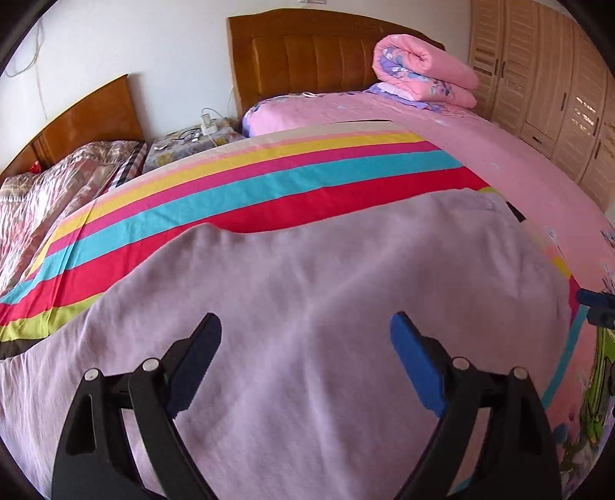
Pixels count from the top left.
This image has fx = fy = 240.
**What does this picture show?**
A bedroom with wooden headboards, colorful bedding and a plain mauve cloth spread in front of a black gripper's fingers.

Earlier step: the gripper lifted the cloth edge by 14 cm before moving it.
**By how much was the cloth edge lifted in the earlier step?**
14 cm

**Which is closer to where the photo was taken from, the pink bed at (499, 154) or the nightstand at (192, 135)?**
the pink bed

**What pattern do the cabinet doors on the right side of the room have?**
Louvered slats

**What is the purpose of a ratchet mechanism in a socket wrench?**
It lets the handle swing back freely while turning the fastener in only one direction.

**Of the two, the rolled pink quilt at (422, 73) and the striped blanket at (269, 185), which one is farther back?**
the rolled pink quilt

